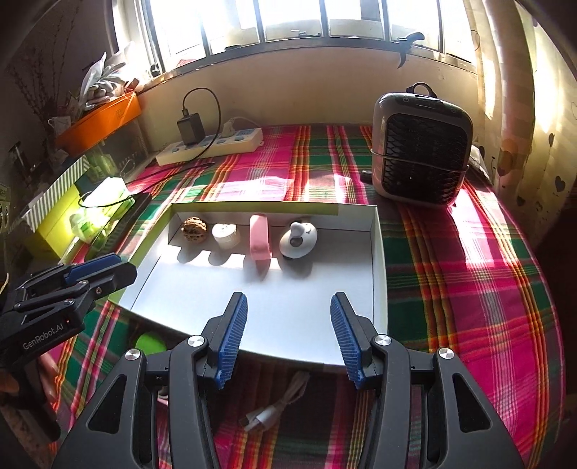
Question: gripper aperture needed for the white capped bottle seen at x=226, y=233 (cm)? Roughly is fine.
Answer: That'd be about 3 cm.

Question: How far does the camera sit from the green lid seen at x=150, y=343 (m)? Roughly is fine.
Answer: Close to 0.14 m.

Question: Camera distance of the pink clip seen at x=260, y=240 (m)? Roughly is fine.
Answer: I'd say 0.21 m.

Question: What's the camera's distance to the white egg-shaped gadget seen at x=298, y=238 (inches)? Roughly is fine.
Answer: About 8 in.

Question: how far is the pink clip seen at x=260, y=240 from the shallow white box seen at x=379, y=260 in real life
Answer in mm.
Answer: Roughly 107 mm.

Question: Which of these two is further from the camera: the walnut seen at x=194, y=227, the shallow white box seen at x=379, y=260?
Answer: The walnut is deeper.

